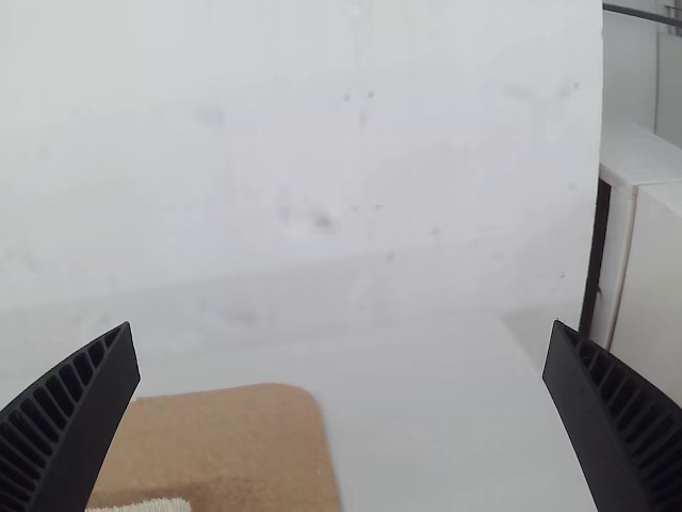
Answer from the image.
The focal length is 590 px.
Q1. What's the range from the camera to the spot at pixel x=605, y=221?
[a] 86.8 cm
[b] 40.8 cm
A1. [a] 86.8 cm

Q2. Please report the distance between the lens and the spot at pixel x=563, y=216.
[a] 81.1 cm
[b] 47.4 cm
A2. [a] 81.1 cm

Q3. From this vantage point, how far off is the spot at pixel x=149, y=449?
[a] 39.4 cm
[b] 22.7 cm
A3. [a] 39.4 cm

